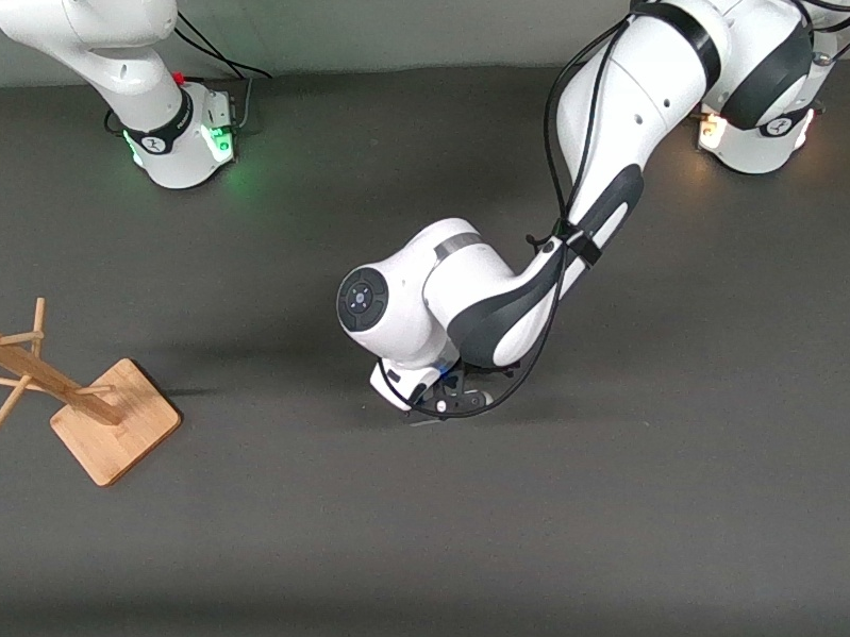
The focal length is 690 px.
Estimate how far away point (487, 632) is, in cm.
98.2
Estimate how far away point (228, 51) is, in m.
1.31
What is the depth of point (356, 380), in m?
1.12
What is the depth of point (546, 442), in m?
1.07
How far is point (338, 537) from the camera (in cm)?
103.6
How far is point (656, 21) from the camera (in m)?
0.65
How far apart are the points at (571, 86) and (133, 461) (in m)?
0.84
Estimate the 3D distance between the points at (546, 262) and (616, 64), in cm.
19.6
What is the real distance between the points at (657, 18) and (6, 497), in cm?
111.1
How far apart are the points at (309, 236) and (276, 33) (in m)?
0.40
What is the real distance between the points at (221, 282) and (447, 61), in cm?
60.3
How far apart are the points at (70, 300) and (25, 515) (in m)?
0.37
